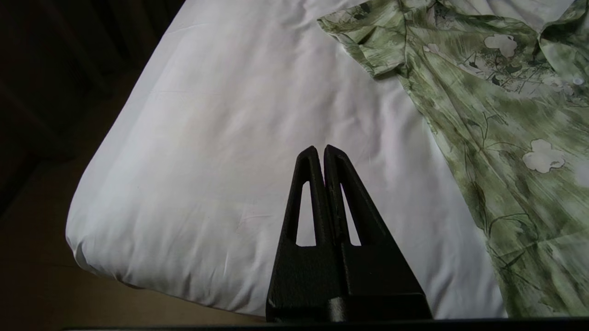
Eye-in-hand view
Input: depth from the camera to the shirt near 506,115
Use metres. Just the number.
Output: 0.386
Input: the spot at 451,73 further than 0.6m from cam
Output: no
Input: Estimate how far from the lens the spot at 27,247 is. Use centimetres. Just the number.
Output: 84.1
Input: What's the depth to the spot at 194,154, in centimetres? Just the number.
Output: 32.0
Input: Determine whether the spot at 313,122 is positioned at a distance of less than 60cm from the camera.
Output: yes
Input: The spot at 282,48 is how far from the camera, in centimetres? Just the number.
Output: 45.8
